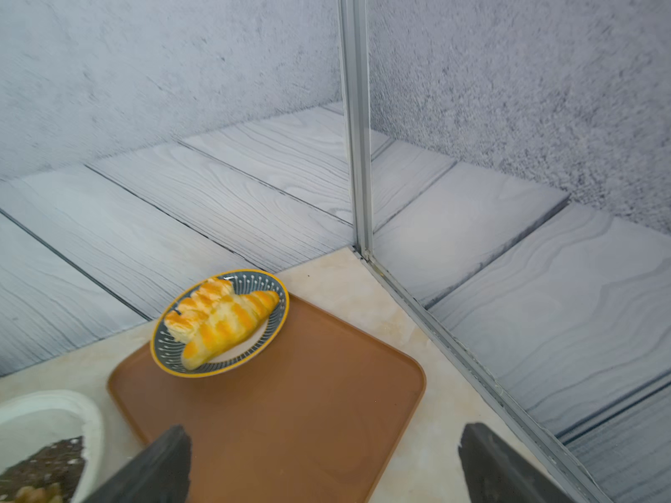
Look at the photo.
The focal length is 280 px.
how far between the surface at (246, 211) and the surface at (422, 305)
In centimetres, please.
About 33.3 cm apart.
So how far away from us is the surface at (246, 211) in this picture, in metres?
0.478 m, roughly.
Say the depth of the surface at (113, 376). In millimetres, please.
It's roughly 395 mm from the lens.
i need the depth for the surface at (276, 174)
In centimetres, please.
Approximately 47.1 cm.
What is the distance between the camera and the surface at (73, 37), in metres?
0.324 m.
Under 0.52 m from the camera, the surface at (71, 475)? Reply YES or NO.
YES
